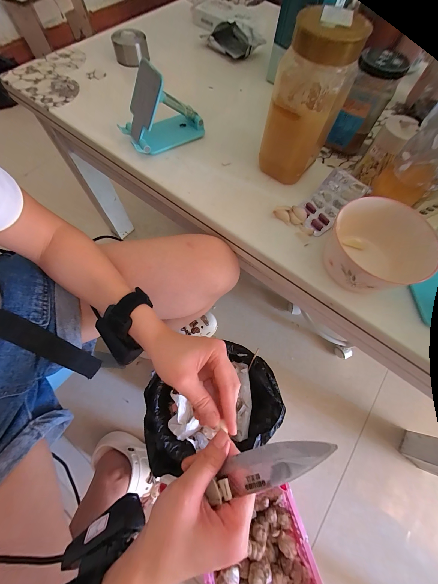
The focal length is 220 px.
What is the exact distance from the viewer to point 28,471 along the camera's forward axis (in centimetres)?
28.2

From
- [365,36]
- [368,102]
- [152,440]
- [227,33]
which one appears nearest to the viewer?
[365,36]

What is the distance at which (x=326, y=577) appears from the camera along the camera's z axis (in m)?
0.52

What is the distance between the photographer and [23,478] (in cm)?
27.5

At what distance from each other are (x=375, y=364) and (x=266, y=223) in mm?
678

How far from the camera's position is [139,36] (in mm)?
428

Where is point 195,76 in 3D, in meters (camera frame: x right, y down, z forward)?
(-0.065, -0.585, 0.588)

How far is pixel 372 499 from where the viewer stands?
586 millimetres

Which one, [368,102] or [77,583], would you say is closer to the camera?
[77,583]

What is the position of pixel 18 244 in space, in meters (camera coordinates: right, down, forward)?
(-0.233, -0.055, 0.252)

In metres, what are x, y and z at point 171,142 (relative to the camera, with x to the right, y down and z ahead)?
(-0.079, -0.250, 0.361)

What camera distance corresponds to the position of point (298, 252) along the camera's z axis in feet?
0.97

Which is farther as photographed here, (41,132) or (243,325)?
(41,132)

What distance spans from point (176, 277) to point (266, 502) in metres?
0.56

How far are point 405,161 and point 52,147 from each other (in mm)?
1626

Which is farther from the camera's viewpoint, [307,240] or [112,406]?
[112,406]

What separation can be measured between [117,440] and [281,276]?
578 mm

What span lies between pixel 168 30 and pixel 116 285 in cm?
73.4

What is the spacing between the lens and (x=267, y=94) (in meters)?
0.48

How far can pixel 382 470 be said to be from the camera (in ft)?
1.99

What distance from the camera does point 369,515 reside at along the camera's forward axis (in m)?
0.57

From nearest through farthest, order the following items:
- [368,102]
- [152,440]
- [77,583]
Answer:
[77,583]
[368,102]
[152,440]

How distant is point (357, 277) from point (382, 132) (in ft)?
0.74
